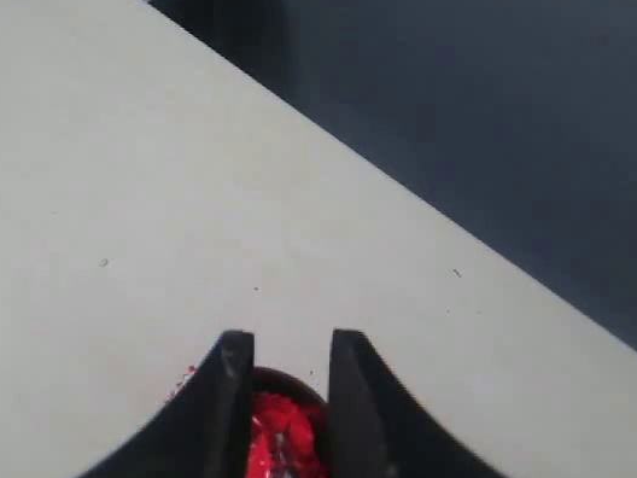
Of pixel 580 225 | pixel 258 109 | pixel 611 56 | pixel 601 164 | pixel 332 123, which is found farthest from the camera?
pixel 332 123

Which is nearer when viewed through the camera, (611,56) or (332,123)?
(611,56)

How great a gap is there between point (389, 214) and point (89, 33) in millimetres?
199

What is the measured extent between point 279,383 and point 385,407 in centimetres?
10.9

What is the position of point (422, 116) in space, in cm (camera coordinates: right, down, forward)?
(12.3, -14.5, 70.1)

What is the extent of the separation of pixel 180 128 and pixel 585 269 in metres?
0.539

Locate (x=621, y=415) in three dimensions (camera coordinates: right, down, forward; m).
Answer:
(0.144, 0.084, 0.294)

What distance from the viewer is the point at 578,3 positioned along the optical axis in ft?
1.661

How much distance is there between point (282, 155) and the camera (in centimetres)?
32.3

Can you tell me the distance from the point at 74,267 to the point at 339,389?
0.663 ft

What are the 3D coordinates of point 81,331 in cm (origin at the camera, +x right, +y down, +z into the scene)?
(-10.3, 4.0, 25.8)

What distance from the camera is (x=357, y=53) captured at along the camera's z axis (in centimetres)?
70.4

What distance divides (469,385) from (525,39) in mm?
391

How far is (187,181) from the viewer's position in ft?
0.994

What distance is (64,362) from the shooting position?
0.824 feet

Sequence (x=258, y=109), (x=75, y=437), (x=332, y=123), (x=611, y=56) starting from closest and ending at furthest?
(x=75, y=437) < (x=258, y=109) < (x=611, y=56) < (x=332, y=123)

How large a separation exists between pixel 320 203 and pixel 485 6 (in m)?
0.355

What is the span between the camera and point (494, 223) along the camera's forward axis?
2.418 feet

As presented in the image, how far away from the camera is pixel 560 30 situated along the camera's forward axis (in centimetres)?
53.1

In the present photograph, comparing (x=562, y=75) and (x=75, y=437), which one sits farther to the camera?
(x=562, y=75)

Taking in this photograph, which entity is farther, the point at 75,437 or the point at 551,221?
the point at 551,221

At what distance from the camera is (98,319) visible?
26.2 centimetres

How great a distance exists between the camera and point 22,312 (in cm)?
25.7
